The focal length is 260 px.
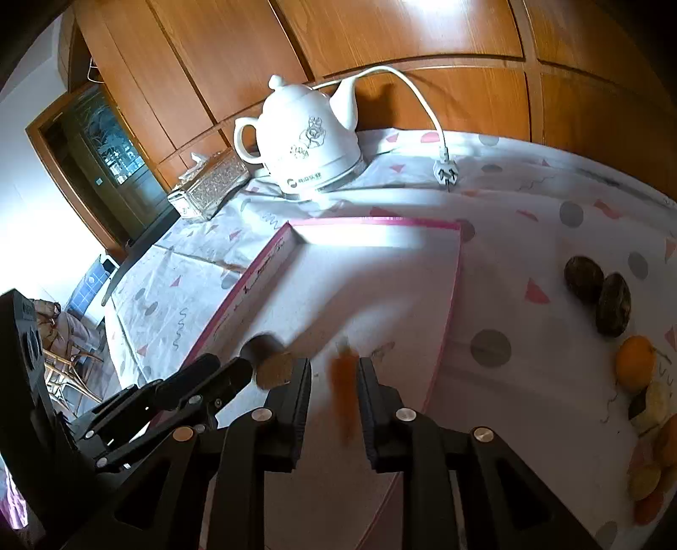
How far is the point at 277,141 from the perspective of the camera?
31.4 cm

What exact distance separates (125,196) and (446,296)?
4.174 m

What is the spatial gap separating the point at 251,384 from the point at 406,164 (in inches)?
13.67

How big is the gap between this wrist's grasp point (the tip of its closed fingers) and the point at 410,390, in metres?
0.056

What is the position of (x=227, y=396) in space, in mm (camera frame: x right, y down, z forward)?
(-57, 55, 126)

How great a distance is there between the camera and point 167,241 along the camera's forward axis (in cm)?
53.2

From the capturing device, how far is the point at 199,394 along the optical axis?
0.112 m

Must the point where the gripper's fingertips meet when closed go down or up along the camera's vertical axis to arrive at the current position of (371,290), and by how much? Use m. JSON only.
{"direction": "up", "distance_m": 0.040}

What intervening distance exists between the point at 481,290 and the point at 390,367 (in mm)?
92

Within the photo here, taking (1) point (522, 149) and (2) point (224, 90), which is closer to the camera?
(1) point (522, 149)

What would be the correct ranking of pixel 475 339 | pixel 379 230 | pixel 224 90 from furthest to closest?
pixel 224 90 → pixel 379 230 → pixel 475 339

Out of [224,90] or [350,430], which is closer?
[350,430]

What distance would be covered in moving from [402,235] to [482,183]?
0.146 metres

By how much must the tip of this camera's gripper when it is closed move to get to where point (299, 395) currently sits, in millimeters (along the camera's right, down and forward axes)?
(-14, 1, -37)

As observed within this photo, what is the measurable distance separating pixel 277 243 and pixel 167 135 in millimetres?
954

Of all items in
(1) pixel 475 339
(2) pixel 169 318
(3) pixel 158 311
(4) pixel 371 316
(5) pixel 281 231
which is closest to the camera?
(1) pixel 475 339

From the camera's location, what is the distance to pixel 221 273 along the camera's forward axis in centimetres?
32.2

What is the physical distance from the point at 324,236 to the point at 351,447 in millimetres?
202

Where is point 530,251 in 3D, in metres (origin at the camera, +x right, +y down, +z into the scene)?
(0.173, -0.039, 0.178)

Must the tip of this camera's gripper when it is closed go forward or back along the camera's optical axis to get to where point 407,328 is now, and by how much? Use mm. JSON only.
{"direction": "forward", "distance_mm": 50}

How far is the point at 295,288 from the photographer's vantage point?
246 mm

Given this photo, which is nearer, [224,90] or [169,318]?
[169,318]

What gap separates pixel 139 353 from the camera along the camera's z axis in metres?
0.283

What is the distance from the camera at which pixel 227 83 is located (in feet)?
1.440

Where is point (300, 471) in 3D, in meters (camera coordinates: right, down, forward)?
(-0.021, 0.112, 0.138)

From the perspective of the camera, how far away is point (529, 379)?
0.125 meters

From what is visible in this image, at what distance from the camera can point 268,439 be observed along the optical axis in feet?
0.233
